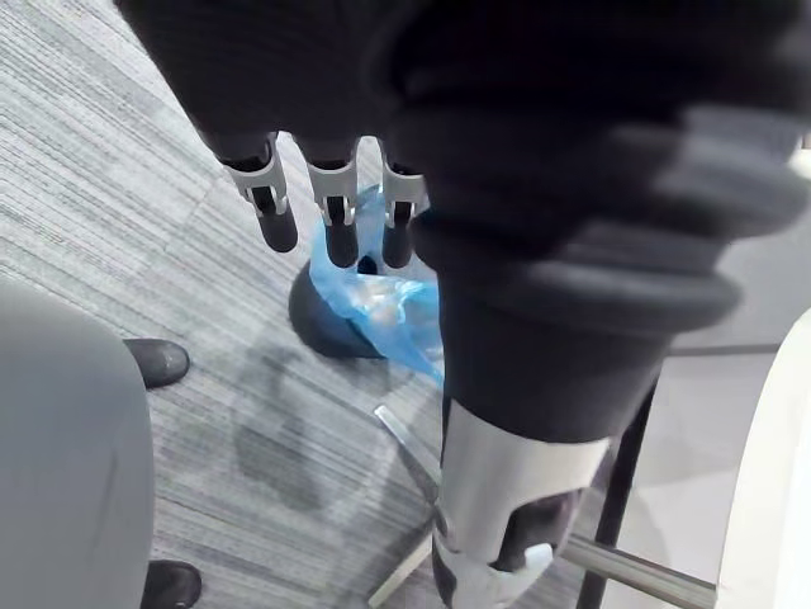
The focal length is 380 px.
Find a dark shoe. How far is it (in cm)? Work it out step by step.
Pixel: (161, 360)
Edges: (151, 339), (172, 382)
Apparent span = sqrt((172 - 151)^2 + (382 - 339)^2) = 48 px
Real span ≈ 6.3 cm
Depth = focal length * real span / apparent span = 380 * 6.3 / 48 = 49.9 cm
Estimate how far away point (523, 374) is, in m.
0.062
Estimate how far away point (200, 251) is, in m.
0.550
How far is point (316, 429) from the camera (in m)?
0.616
